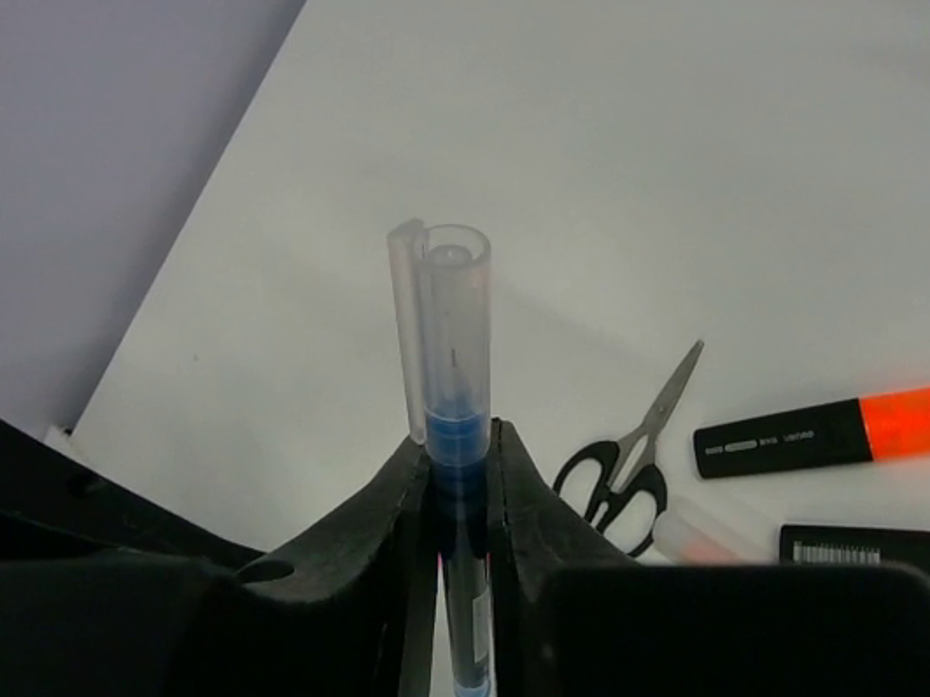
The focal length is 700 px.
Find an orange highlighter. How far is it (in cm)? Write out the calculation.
Location: (890, 426)
Edge pixels: (821, 404), (830, 465)
Span in the image = sqrt((830 - 821)^2 + (465 - 404)^2) = 62 px
Real span: about 2.6 cm
Distance = focal length * real span / span in the image = 700 * 2.6 / 62 = 29.4 cm
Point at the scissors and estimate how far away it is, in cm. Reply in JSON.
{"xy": [645, 478], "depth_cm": 33.7}
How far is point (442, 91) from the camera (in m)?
0.489
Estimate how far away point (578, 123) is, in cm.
42.1
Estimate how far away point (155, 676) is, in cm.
3.2
